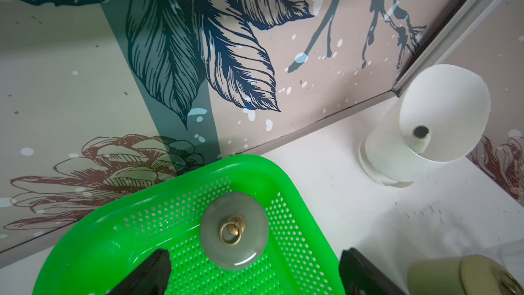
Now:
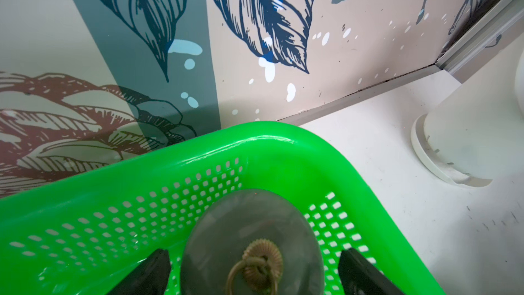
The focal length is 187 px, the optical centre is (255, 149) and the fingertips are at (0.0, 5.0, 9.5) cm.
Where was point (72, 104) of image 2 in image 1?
[135, 147]
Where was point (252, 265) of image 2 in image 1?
[231, 224]
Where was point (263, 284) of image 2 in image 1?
[236, 232]
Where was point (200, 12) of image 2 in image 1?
[205, 94]
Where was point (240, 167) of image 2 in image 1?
[229, 180]
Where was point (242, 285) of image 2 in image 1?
[226, 232]
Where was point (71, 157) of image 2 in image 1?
[130, 177]
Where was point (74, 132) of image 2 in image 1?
[134, 163]
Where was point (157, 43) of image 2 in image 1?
[182, 112]
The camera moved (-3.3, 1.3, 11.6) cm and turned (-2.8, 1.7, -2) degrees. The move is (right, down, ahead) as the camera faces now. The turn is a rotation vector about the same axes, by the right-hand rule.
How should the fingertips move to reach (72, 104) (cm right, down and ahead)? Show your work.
Same point in image 1: (135, 147)
Lens distortion: small
Corrected for the turn = (135, 147) rotated by (2.8, -1.7, 2) degrees = (127, 133)
Disparity in x = 127 − 72 = 55 px
Pixels from centre = 127 − 255 = -128 px
Depth = (focal length × move right − pixels from centre × move ahead) / disparity = (187 × (-3.3) − (-128) × 11.6) / 55 = (-617.1 − (-1484.8)) / 55 = 867.7 / 55 = 15.8 cm
Right of the camera ≈ -15.5 cm
Down from the camera ≈ -3.6 cm
Offset = (right, down, depth) − fingertips = (-15.5, -3.6, 15.8) − (0.0, 5.0, 9.5) = (-15.5, -8.6, 6.3) cm
Between the fingers? no
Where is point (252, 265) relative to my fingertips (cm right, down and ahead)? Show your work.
Same point in image 1: (231, 224)
Lens distortion: small
Corrected for the turn = (231, 224) rotated by (2.8, -1.7, 2) degrees = (223, 213)
Disparity in y = 213 − 265 = -52 px
Pixels from centre = 213 − 149 = 64 px
Depth = (focal length × move down − pixels from centre × move ahead) / disparity = (187 × 1.3 − 64 × 11.6) / (-52) = (243.1 − 742.4) / (-52) = -499.3 / (-52) = 9.6 cm
Right of the camera ≈ -0.2 cm
Down from the camera ≈ 5.6 cm
Offset = (right, down, depth) − fingertips = (-0.2, 5.6, 9.6) − (0.0, 5.0, 9.5) = (-0.2, 0.6, 0.1) cm
Between the fingers? yes
